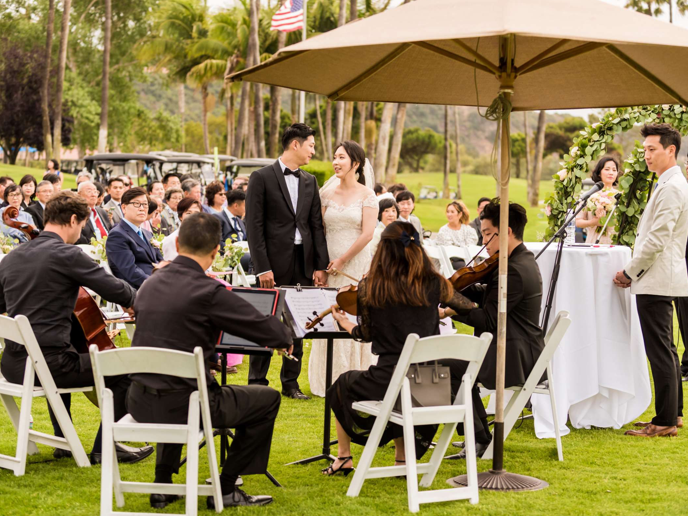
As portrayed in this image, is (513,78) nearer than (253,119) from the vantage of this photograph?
Yes

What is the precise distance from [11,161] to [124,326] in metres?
53.1

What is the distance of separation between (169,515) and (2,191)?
9030 mm

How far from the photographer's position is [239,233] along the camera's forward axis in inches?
408

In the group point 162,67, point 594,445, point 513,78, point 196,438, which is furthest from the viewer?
point 162,67

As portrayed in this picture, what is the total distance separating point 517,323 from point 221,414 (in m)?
2.01

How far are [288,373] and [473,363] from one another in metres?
2.93

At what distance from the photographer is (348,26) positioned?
3970 millimetres

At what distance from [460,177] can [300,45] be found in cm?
5636

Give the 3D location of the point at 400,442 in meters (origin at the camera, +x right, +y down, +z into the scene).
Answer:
(0.33, 1.07, 4.59)

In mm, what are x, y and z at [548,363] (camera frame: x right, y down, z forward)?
(1266, 653, 4885)

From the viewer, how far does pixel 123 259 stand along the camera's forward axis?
7013mm

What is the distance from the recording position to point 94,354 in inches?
145

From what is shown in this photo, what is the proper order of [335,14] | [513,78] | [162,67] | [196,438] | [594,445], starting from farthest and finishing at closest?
[162,67] > [335,14] > [594,445] > [513,78] > [196,438]

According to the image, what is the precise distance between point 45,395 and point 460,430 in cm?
275

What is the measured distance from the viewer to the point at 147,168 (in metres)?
33.3

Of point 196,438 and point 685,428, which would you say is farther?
point 685,428

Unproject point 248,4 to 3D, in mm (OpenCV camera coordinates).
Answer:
(-6245, -16589, 51895)

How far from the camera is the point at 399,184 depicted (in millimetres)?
13987

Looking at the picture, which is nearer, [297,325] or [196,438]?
[196,438]

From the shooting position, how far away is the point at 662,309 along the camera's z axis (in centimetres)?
556

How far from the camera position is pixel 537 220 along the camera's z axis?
40924 millimetres

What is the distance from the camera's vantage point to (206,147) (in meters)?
59.8
